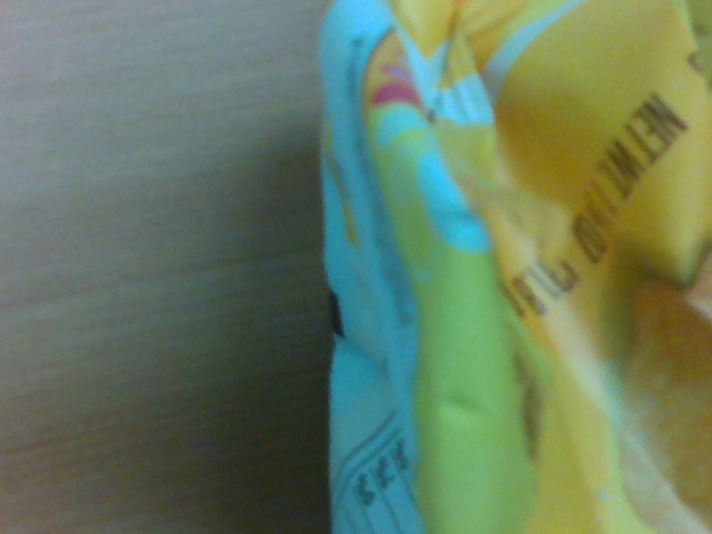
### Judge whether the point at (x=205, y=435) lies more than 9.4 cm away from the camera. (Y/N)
Y.

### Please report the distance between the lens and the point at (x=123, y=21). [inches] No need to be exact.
Around 6 in.

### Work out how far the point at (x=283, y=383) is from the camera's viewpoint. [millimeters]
Around 157 mm.

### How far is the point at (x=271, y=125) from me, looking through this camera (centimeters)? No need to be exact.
Around 16 cm.

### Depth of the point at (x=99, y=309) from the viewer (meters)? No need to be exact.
Around 0.15 m.

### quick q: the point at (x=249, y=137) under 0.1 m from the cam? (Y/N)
N.

